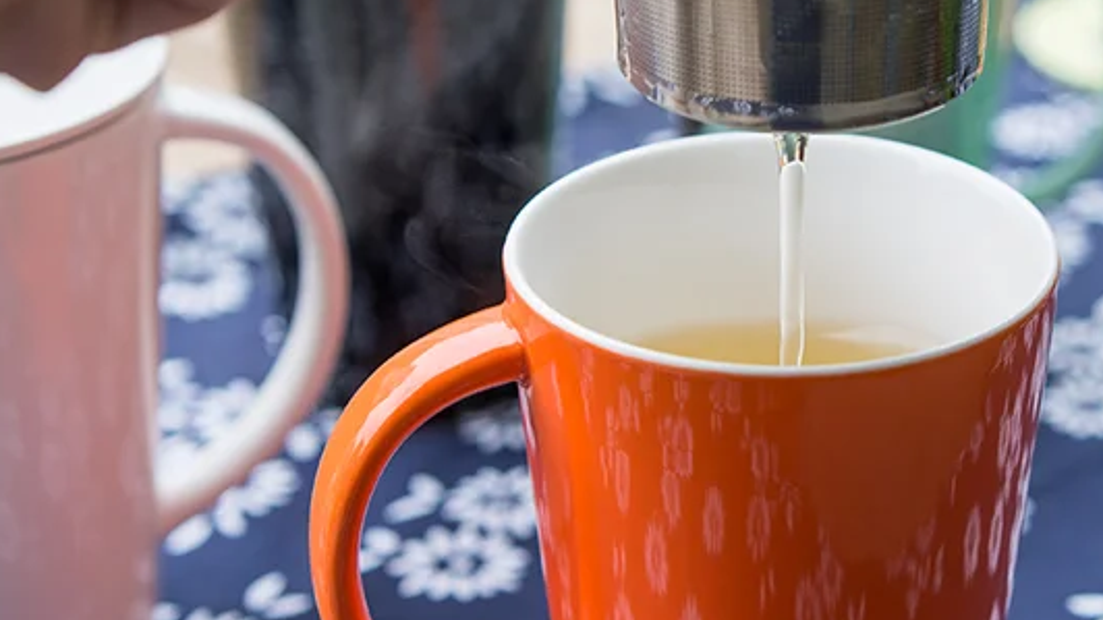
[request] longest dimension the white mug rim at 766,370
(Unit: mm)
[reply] Looks like 89mm.
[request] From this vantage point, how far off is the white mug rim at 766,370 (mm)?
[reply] Somewhere near 468mm.
